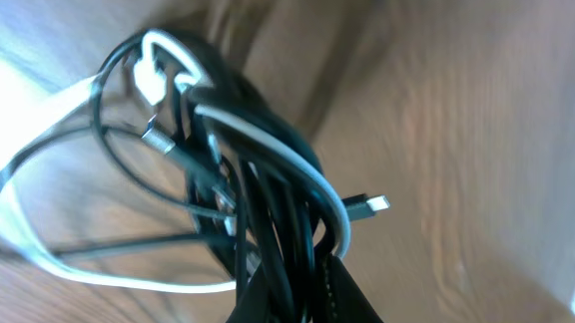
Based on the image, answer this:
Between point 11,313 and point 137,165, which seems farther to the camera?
point 11,313

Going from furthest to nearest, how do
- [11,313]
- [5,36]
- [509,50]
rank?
[509,50] > [11,313] > [5,36]

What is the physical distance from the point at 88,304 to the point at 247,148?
0.785ft

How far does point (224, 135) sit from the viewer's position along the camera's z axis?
0.093 metres

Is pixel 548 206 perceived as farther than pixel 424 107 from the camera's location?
Yes

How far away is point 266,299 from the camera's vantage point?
0.068 m

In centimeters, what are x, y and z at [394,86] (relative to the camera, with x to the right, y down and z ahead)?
(8.2, -5.8, 24.6)

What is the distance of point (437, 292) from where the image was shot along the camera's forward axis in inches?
17.68

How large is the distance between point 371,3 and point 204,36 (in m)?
0.109

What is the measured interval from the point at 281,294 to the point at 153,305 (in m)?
0.245

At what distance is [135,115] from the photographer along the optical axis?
191mm

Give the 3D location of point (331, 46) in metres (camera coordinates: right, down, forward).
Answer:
(0.029, -0.076, 0.212)

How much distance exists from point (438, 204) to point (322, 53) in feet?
0.740

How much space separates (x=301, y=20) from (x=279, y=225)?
153 millimetres

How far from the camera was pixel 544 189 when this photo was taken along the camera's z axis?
0.413 metres

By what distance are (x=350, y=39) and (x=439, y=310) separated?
45.0cm

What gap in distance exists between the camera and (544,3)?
25.7cm

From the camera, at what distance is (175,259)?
10.09 inches

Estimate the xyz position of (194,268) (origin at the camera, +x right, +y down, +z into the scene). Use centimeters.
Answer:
(-7.6, 8.8, 26.8)

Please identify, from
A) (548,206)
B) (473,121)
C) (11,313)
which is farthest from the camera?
(548,206)

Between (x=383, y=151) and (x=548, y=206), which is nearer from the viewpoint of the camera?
(x=383, y=151)

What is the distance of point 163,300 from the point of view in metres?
0.273

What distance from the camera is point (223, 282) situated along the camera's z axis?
286 millimetres
